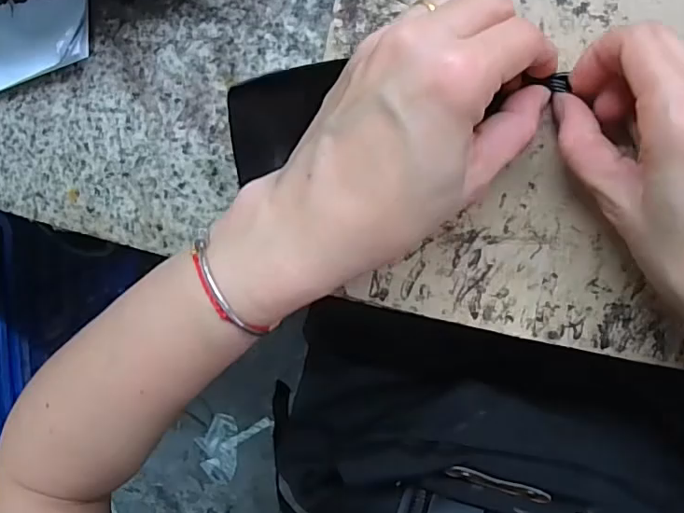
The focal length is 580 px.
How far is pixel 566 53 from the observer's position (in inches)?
8.70

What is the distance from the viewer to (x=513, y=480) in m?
0.277

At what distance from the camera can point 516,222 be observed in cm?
24.3

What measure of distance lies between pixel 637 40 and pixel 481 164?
7.4 centimetres

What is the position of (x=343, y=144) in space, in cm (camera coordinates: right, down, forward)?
(0.0, -3.6, 18.3)

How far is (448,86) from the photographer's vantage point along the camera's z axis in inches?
6.50

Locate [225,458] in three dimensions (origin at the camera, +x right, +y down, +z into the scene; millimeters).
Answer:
(-257, 426, 1154)

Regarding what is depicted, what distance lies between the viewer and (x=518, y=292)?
0.250 metres

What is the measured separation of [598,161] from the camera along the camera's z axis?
0.200m

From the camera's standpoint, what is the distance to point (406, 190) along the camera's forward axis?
7.10 inches

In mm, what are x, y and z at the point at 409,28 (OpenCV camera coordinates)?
(20, -73, 172)

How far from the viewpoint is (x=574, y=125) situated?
206mm

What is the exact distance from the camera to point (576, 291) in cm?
24.4
